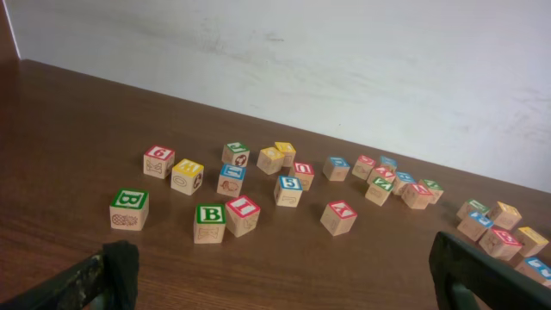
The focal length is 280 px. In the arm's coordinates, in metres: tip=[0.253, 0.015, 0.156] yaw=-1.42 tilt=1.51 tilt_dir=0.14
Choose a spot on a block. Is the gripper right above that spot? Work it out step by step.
Block: pixel (129, 207)
Where the gripper would land: below the image
Gap right in the image ≈ -0.115 m
Gap up in the image ≈ 0.148 m
Image right, in the arm's axes = (cos(yaw), sin(yaw)) = (cos(-1.42), sin(-1.42)) = (0.150, -0.989)
Image up, in the arm's axes = (-sin(yaw), cos(yaw)) = (0.989, 0.150)
Move = gap right × image right + gap up × image up = -0.115 × (0.150, -0.989) + 0.148 × (0.989, 0.150) = (0.129, 0.136) m
New position = tip + move = (0.253, 0.015) + (0.129, 0.136) = (0.382, 0.151) m
Length of the move = √(0.129² + 0.136²) = 0.187 m
Lined up (within 0.02 m)? 0.187 ≥ 0.02, so no
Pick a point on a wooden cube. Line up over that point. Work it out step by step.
Wooden cube: pixel (159, 156)
Where the gripper would land: below the image
Gap right in the image ≈ -0.121 m
Gap up in the image ≈ 0.248 m
Image right, in the arm's axes = (cos(yaw), sin(yaw)) = (cos(-1.42), sin(-1.42)) = (0.150, -0.989)
Image up, in the arm's axes = (-sin(yaw), cos(yaw)) = (0.989, 0.150)
Move = gap right × image right + gap up × image up = -0.121 × (0.150, -0.989) + 0.248 × (0.989, 0.150) = (0.227, 0.157) m
New position = tip + move = (0.253, 0.015) + (0.227, 0.157) = (0.480, 0.172) m
Length of the move = √(0.227² + 0.157²) = 0.276 m
Already lined up (within 0.02 m)? 0.276 ≥ 0.02, so no
